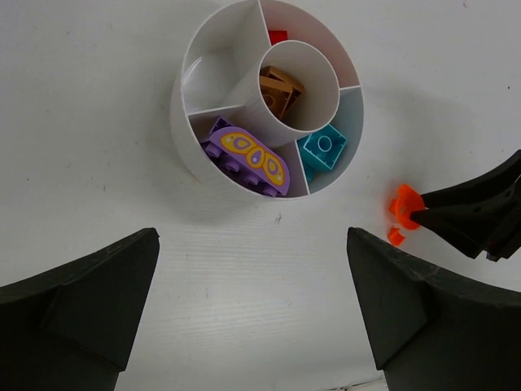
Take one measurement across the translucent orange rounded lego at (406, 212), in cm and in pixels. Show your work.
Physical span: about 4.2 cm
Endpoints: (401, 224), (416, 192)
Span in pixels = sqrt((416 - 401)^2 + (224 - 192)^2) = 35 px
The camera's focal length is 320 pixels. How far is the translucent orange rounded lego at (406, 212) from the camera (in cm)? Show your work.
Depth = focal length * physical span / span in pixels = 320 * 4.2 / 35 = 38.4 cm
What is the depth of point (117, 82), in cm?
27.0
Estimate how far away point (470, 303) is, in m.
0.061
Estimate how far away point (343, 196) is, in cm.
36.4
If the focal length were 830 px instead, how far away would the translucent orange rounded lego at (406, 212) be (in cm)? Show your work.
Depth = focal length * physical span / span in pixels = 830 * 4.2 / 35 = 99.6 cm
